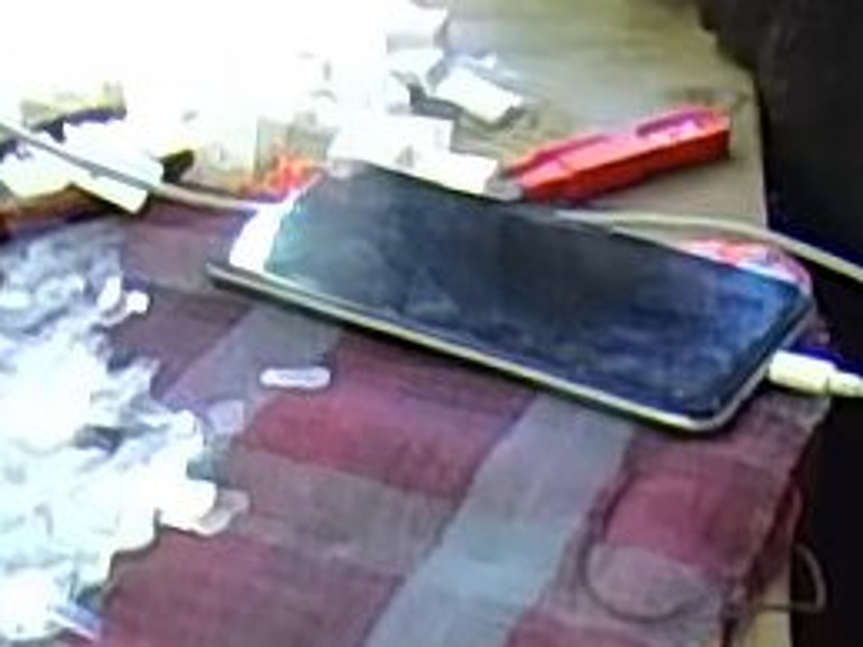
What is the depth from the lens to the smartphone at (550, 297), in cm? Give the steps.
Edges: (258, 213), (767, 373)
Actual span across the view ≈ 15.2 cm
Apparent span = √((767 − 258)² + (373 − 213)²) = 534 px
Focal length ≈ 1880 px
Distance = focal length × actual span / apparent span = 1880 × 15.2 / 534 = 53.5 cm
